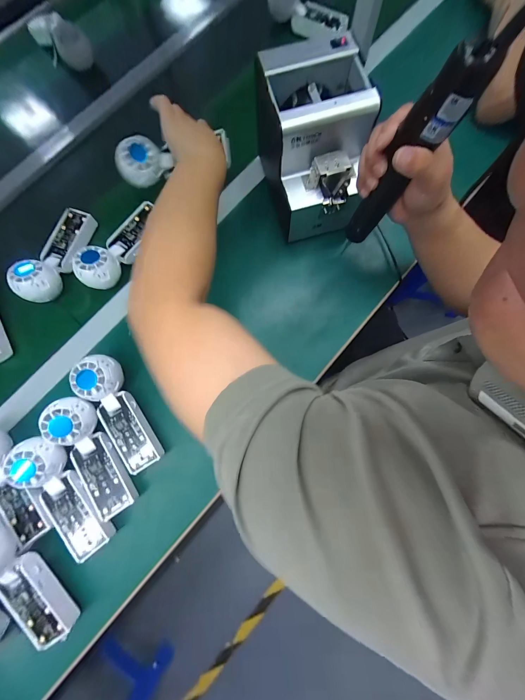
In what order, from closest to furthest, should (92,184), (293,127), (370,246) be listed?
(293,127) < (370,246) < (92,184)

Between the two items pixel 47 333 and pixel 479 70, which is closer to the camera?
pixel 479 70

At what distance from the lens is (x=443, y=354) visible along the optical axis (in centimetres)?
25.4

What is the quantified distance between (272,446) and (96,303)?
483 millimetres

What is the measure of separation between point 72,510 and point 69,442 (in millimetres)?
92

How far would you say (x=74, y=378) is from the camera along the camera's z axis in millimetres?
334

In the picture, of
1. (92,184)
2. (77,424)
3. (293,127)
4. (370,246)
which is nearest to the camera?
(293,127)

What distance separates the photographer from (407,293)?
1.420ft

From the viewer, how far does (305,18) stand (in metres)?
0.532

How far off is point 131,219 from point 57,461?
0.382m

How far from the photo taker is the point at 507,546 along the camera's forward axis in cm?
10.4

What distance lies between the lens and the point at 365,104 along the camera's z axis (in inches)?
12.06

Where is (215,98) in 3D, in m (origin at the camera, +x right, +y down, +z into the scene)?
(-0.119, -0.630, 0.628)

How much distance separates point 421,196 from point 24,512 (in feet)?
2.051

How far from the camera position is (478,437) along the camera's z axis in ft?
0.410

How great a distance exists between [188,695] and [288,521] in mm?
1452

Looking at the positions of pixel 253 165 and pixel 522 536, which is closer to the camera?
pixel 522 536

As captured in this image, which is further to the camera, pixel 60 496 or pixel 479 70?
pixel 60 496

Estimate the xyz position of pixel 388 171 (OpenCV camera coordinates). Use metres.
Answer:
(0.136, -0.194, 0.272)

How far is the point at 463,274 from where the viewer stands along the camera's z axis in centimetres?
36.7

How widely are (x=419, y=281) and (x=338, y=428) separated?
39.0cm

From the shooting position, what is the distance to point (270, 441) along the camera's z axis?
0.466ft

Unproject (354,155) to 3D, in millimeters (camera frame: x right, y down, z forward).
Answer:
(131, -275, 356)
